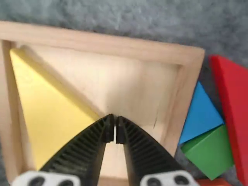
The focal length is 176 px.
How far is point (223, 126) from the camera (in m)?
0.118
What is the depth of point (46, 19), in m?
0.105
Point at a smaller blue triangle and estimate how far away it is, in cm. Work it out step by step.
Pixel: (199, 114)
Opposite edges: (188, 112), (223, 122)
Apparent size = √((223 - 188)² + (122 - 112)²) = 36 px
Physical size ≈ 2.5 cm
Distance from the camera = focal length × physical size / apparent size = 176 × 2.5 / 36 = 12.2 cm
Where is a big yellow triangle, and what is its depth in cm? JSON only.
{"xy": [47, 105], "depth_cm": 12.0}
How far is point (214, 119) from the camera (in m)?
0.116
